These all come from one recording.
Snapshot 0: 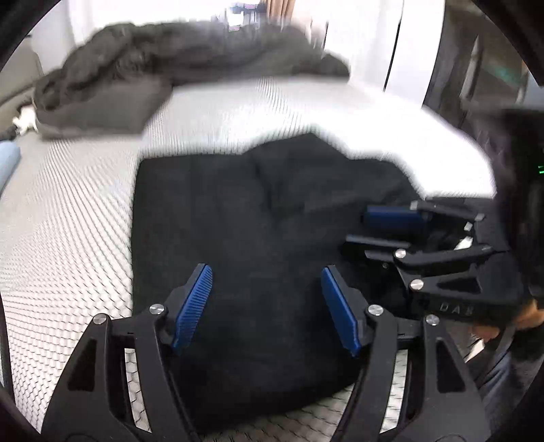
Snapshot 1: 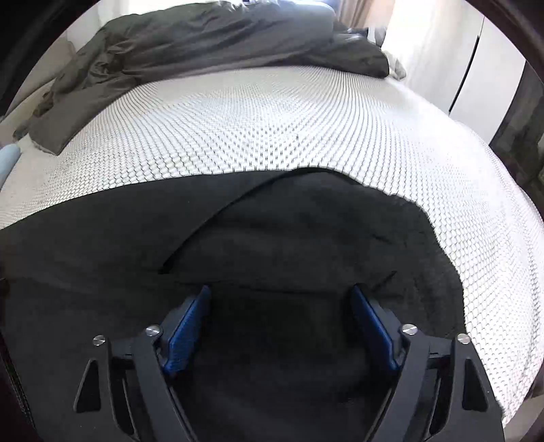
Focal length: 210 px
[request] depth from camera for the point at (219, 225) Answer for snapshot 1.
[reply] 136 millimetres.
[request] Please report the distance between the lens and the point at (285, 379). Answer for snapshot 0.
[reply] 107 millimetres.
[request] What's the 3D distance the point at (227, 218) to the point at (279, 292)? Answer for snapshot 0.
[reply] 82 millimetres.
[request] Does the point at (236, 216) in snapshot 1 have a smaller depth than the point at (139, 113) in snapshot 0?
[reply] Yes.
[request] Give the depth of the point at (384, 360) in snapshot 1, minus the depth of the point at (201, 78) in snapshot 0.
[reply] -560 millimetres.
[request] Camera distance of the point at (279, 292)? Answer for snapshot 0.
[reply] 146 millimetres.
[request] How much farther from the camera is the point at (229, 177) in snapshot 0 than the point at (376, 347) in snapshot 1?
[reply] 152 millimetres.
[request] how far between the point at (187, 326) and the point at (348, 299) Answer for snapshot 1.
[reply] 88 millimetres.
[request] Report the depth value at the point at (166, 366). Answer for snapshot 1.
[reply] 54 millimetres.
